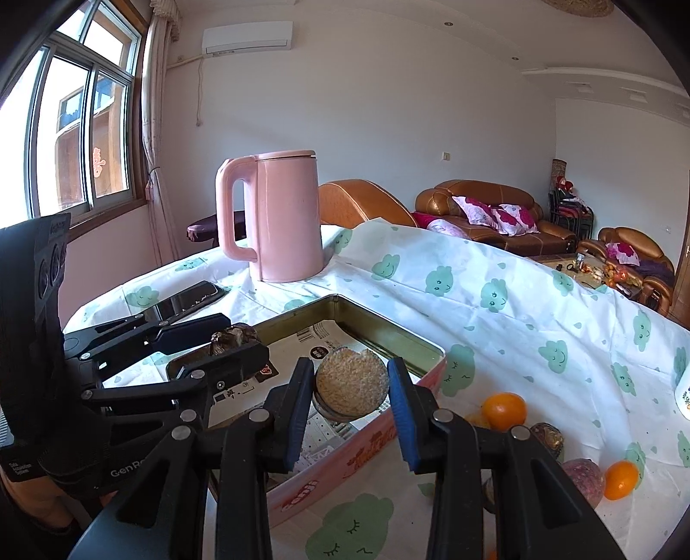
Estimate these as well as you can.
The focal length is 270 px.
How far does the camera sit from pixel x=355, y=249 (m)?
approx. 0.49m
What depth would a depth sensor at the camera report for pixel x=392, y=134 (m)?
approx. 2.25m
Pixel x=355, y=517 — depth (m)?
approx. 0.12m
Need depth of pixel x=137, y=310 from the camera. Use m.
approx. 0.33m
Does pixel x=206, y=236 lie farther from the camera than pixel x=493, y=98? Answer yes or no.
no
